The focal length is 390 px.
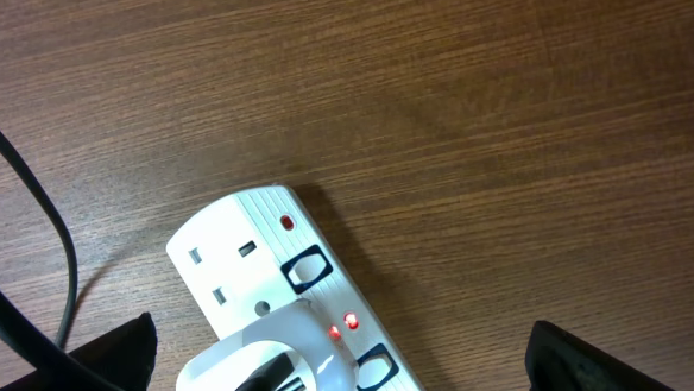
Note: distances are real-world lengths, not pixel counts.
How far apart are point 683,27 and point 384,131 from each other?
6.01 inches

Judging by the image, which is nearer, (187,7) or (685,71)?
(685,71)

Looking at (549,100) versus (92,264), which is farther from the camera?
(92,264)

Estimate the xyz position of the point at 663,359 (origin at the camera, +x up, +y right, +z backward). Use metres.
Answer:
(-0.077, 0.148, -0.180)

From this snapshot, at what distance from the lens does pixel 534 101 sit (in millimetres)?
193

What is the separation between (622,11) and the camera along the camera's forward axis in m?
0.192

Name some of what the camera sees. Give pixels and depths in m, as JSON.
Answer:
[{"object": "red light", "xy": [349, 322], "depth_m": 0.175}, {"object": "white plug", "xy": [326, 355], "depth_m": 0.141}]

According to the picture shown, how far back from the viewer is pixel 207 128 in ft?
0.690

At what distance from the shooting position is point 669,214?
18.4 centimetres

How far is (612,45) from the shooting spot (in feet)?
0.627

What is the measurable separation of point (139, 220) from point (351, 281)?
123 millimetres

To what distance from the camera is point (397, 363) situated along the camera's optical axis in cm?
17.4

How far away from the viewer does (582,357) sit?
0.074 meters

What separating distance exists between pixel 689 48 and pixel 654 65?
0.058 feet

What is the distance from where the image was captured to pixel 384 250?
0.196m

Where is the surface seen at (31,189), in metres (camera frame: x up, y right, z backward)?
(0.003, -0.183, -0.219)

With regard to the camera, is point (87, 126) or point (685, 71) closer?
point (685, 71)

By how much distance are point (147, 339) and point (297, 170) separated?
0.124 meters
